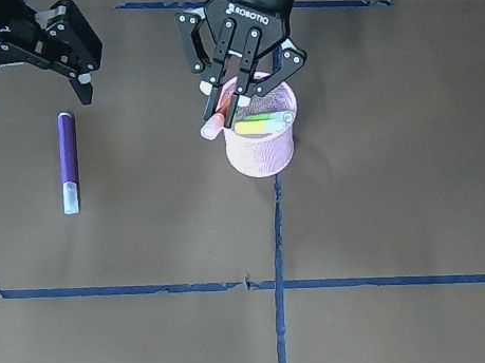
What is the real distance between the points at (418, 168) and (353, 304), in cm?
19.5
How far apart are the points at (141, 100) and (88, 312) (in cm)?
27.8
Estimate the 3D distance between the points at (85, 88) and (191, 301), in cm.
28.2
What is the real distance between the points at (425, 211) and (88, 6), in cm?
52.8
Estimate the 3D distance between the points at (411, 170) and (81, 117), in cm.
41.8
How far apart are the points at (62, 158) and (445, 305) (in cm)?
48.7
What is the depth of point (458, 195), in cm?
89.1
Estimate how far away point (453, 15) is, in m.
1.01
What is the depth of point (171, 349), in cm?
79.9
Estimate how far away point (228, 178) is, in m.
0.89
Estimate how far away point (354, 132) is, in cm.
91.9
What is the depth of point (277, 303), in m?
0.83
